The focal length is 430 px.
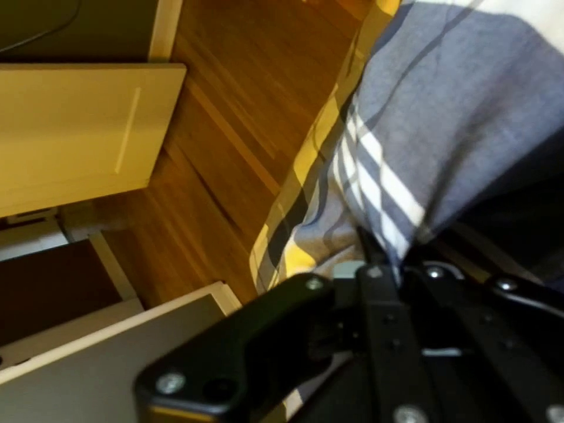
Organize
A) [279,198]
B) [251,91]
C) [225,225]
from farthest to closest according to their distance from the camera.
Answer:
[225,225], [251,91], [279,198]

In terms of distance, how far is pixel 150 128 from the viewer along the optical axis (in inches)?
83.12

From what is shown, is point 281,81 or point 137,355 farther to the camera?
point 137,355

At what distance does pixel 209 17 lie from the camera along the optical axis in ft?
5.95

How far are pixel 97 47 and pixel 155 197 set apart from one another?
1.10 meters

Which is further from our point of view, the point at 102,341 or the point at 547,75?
the point at 102,341

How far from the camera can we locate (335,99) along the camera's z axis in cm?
68.9

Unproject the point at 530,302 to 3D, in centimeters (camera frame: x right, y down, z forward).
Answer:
(6.5, 2.4, 10.9)

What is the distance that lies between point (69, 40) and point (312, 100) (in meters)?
0.89

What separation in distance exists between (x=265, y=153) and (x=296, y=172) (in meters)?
1.03

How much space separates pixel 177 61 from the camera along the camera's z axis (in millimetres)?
2061

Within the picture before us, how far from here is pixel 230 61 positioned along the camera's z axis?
1.80 metres

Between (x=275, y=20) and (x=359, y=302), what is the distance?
5.322 feet

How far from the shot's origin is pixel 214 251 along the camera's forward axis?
7.598ft

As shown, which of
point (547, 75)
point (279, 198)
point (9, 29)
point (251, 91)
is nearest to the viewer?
point (547, 75)

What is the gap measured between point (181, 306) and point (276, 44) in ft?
4.19

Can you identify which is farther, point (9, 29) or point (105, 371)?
point (105, 371)

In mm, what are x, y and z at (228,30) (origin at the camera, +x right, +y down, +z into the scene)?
(-213, -733, 1755)

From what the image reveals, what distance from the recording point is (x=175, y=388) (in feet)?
0.28

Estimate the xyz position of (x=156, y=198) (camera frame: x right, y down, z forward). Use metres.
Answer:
(-0.747, -0.076, 2.606)

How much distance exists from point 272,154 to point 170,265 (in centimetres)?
127.2

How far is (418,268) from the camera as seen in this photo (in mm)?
131

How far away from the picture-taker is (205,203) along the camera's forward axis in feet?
7.36
